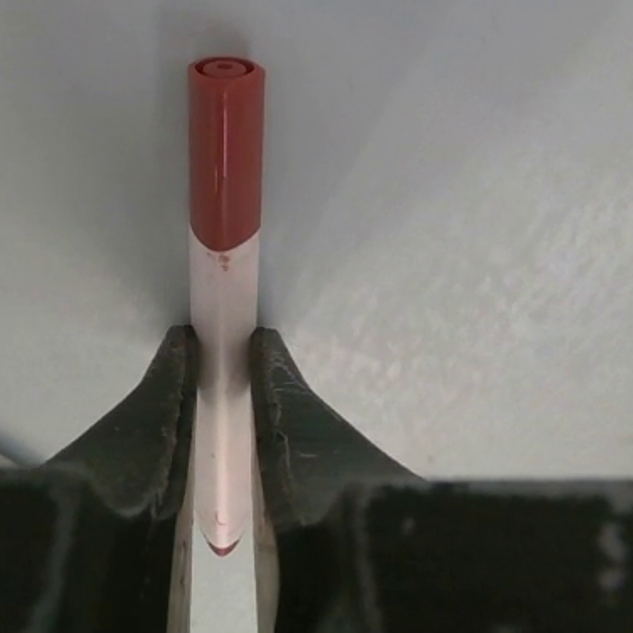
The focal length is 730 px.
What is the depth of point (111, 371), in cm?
15.7
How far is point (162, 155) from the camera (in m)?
0.127
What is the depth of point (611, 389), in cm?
16.9
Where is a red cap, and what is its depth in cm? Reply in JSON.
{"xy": [226, 79], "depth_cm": 11.1}
